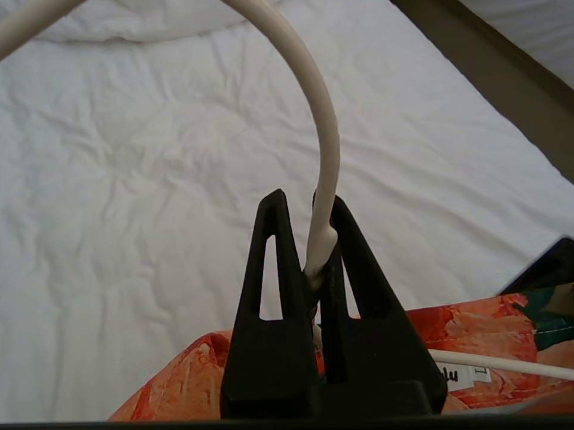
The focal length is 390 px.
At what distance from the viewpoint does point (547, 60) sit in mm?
1270

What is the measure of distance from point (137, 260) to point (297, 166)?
0.28m

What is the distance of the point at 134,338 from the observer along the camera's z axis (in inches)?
18.11

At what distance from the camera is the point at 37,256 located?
1.650 feet

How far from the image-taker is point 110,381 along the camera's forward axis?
43.0cm

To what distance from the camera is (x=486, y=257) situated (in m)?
0.56

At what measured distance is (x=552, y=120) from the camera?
55.80 inches

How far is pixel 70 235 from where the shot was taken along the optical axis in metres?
0.52

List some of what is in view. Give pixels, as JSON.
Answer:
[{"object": "hanger", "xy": [323, 180]}]

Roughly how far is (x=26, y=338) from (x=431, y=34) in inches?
74.33

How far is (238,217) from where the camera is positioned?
56.7 centimetres

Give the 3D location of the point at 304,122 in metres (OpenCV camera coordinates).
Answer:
(0.028, -0.158, 0.675)

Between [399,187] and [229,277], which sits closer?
[229,277]

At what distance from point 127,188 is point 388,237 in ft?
1.29

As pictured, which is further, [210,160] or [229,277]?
[210,160]

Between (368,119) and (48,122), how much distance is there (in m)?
0.55

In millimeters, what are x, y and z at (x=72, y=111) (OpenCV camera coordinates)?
(-371, -177, 650)

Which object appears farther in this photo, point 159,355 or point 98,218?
point 98,218
